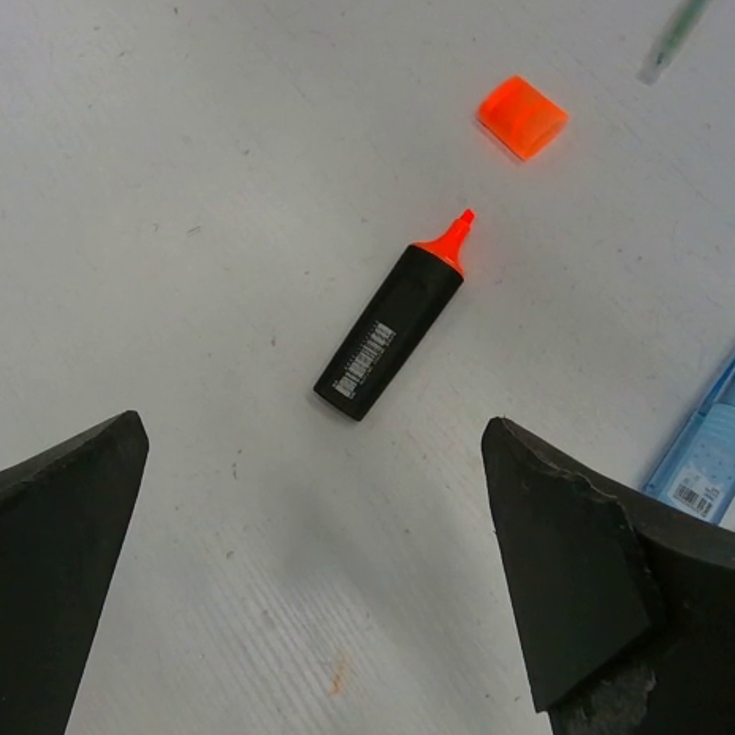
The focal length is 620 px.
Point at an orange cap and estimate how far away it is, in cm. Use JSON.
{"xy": [521, 118], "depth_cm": 26.8}
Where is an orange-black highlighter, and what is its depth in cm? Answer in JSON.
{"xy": [426, 276], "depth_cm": 25.1}
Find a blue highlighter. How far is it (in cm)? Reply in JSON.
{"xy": [697, 477], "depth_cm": 22.3}
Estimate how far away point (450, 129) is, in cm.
28.2
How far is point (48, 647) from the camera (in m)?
0.102
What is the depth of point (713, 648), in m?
0.061
